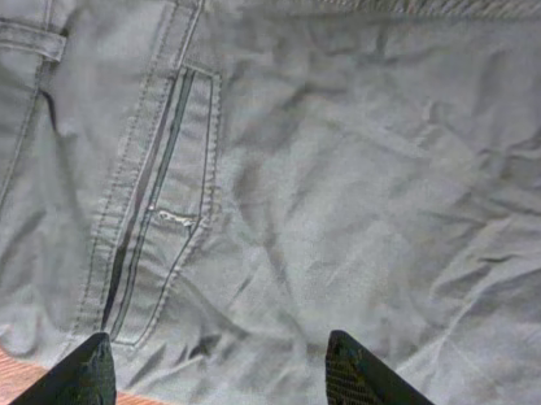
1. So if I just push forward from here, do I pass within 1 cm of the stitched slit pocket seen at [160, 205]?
no
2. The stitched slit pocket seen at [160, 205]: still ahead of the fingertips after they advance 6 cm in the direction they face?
yes
